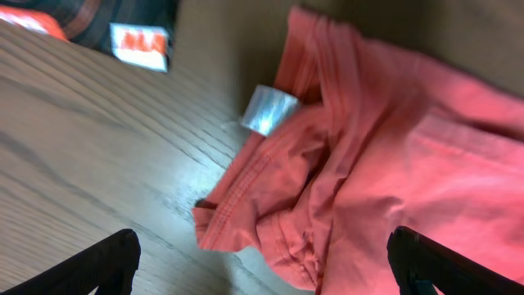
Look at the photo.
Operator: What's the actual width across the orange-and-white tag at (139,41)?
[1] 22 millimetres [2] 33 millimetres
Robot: 2
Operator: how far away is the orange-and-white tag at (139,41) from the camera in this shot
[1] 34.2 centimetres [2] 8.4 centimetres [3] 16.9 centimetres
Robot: 3
